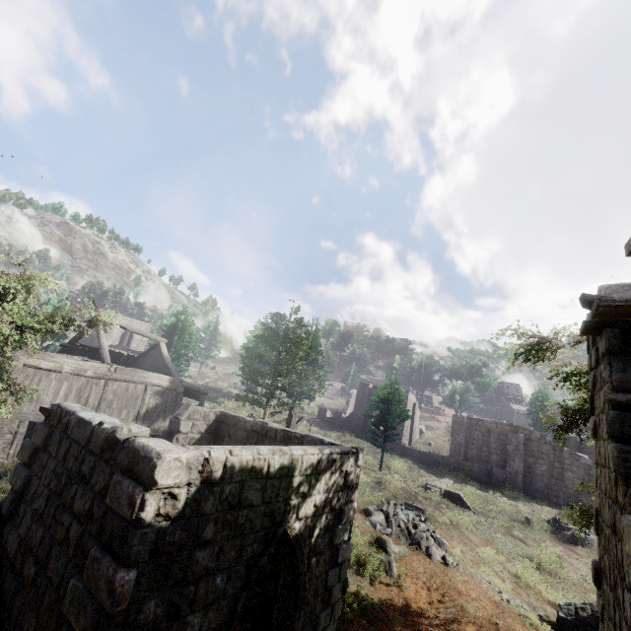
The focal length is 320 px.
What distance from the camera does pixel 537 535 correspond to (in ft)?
68.1

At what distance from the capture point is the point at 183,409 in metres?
10.5

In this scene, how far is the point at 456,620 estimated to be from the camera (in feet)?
33.6

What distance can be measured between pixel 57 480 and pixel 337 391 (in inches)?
2818

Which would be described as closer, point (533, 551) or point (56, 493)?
point (56, 493)

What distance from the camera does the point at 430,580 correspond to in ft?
39.0

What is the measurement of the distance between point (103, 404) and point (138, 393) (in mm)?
2050

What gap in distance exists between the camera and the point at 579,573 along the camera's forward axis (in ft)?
55.8

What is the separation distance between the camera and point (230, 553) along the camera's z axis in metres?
4.89

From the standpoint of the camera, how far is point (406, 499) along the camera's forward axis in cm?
2052

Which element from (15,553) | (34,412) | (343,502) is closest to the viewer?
(15,553)

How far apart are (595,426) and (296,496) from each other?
5.76m

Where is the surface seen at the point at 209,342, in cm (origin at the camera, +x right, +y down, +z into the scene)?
(-2091, 535, 6225)

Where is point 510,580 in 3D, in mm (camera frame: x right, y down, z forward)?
(8858, 12042, 14352)

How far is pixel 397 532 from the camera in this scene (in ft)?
49.1

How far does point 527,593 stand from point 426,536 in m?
4.43

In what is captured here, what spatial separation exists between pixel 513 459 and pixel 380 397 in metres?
15.3

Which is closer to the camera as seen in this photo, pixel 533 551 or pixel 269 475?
pixel 269 475

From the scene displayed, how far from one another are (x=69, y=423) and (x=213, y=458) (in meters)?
3.02

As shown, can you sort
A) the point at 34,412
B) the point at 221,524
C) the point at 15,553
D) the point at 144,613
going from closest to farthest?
the point at 144,613
the point at 221,524
the point at 15,553
the point at 34,412

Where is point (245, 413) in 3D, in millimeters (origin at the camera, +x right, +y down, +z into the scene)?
(-7511, 10601, 34094)

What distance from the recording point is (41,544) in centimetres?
479

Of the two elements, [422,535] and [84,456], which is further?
[422,535]
